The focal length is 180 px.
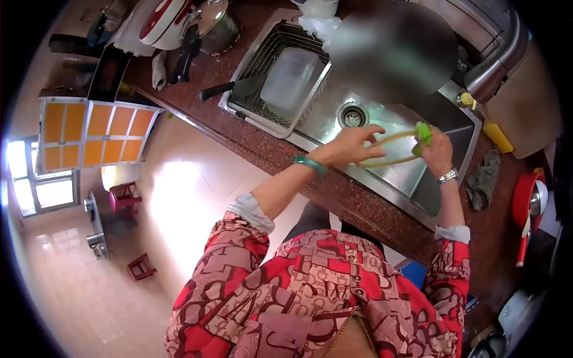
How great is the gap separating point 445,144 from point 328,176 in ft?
0.93

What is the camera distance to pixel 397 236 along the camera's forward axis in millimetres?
393

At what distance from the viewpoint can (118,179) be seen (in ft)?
5.22

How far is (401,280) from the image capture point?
0.698 feet

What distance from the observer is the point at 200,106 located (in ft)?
1.73

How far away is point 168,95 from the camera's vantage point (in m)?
0.58

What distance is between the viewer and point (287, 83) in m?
0.46

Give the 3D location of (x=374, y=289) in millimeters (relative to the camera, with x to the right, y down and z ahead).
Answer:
(116, 148, 193)

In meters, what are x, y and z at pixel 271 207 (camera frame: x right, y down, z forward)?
(-0.029, 0.052, 0.327)

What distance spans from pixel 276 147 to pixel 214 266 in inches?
13.26

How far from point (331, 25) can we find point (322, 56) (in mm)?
163

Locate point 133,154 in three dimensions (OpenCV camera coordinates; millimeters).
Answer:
(-1759, -279, 1544)

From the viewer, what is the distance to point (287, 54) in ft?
1.47

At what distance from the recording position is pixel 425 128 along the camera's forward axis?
284 millimetres

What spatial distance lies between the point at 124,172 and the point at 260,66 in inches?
89.66

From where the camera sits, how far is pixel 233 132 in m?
0.50

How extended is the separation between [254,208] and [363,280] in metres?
0.20

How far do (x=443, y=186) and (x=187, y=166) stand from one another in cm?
180.9
